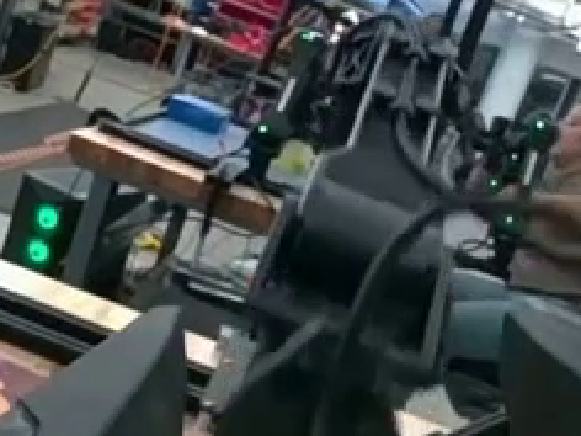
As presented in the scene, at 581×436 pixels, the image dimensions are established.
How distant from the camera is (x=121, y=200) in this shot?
223.6cm

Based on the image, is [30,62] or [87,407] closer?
[87,407]

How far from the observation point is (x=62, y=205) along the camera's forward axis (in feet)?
8.394

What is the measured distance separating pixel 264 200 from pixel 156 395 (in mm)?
1730

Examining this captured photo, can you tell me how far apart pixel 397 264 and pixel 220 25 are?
550.6cm

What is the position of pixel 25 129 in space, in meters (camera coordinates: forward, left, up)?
(5.066, 1.684, 0.565)

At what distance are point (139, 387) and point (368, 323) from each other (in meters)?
0.220

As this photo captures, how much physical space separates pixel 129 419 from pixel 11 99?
5.906 m

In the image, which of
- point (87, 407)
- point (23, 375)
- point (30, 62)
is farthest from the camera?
point (30, 62)

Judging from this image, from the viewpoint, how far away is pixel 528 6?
204.41 inches

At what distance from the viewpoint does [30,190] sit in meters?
2.619

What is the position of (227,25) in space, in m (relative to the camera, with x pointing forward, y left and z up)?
(5.598, 0.440, 1.351)

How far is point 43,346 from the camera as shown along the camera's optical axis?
777 millimetres

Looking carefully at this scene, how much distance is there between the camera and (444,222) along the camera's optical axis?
1.090ft

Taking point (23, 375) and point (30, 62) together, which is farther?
point (30, 62)

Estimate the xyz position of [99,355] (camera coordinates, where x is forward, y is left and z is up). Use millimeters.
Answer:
(88, 21, -15)

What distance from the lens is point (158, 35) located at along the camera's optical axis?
582.5cm

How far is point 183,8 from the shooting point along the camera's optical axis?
568.8 centimetres

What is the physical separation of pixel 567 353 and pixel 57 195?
2.599m

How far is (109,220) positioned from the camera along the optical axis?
2083mm

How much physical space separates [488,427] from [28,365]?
0.438 meters

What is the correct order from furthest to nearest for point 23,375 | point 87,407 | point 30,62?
1. point 30,62
2. point 23,375
3. point 87,407
